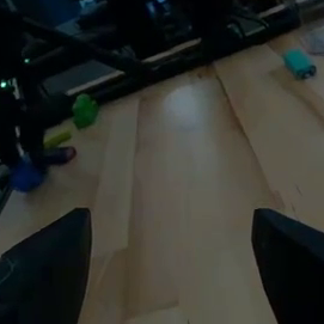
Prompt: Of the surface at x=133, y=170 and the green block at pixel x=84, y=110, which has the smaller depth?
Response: The surface at x=133, y=170

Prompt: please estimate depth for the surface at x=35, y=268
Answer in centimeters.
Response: 6.9 centimetres

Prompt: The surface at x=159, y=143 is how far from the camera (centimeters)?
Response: 51.0 centimetres

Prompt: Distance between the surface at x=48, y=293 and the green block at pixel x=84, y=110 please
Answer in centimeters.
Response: 60.6 centimetres

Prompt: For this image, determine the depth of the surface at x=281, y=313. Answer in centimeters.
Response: 9.3 centimetres

